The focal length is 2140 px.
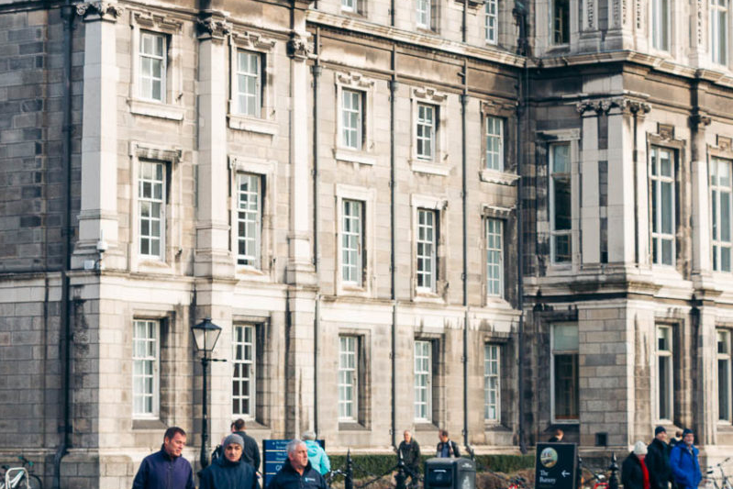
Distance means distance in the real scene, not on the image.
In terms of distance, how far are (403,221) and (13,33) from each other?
1302 cm

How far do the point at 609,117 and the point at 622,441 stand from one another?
337 inches

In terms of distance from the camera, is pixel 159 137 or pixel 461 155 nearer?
pixel 159 137

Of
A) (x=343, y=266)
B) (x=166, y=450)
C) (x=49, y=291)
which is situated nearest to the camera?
(x=166, y=450)

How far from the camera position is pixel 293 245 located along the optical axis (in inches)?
1926

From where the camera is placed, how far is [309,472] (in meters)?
22.4

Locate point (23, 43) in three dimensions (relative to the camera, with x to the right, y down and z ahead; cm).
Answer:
(-730, -427, 4539)

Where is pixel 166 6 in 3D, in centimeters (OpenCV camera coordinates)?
(-429, -510, 4583)

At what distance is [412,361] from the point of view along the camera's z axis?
5471 cm

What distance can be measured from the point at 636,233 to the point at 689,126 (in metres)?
4.51

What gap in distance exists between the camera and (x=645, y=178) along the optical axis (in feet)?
188

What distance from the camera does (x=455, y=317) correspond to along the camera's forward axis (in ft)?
184

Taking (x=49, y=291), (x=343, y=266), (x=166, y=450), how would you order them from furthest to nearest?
(x=343, y=266) → (x=49, y=291) → (x=166, y=450)

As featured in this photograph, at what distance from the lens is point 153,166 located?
45895mm

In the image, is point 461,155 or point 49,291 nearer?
point 49,291

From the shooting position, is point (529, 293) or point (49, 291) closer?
point (49, 291)

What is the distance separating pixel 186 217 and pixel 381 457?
8712 millimetres

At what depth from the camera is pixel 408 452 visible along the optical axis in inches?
1949

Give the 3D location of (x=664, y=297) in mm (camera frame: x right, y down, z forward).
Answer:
(8035, 1432, 57899)

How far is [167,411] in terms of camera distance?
150ft

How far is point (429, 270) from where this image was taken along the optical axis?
56029 millimetres

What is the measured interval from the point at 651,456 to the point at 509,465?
2184 centimetres

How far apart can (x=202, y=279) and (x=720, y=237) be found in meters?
20.3
